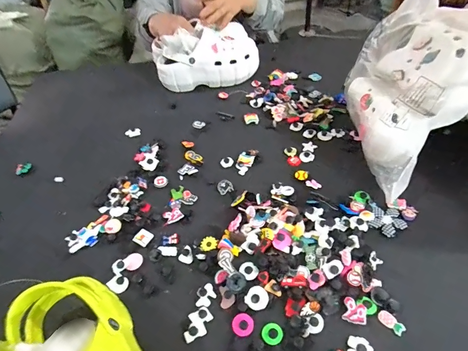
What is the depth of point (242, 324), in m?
0.391
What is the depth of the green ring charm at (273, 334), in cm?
38.4
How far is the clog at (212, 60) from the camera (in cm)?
80.1
